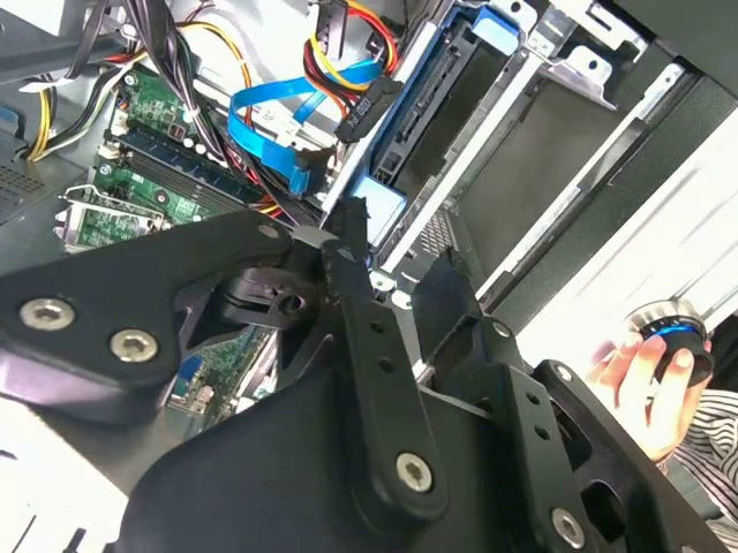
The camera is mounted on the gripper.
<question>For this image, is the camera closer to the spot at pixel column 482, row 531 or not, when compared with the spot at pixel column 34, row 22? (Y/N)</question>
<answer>Y</answer>
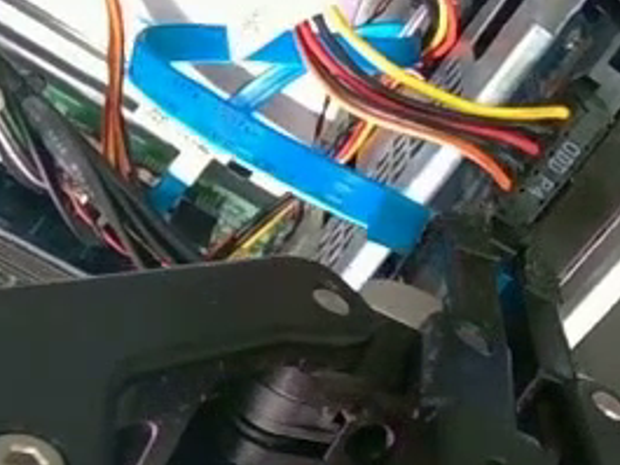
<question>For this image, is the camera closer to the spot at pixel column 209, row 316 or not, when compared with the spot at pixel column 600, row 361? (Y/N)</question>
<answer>Y</answer>
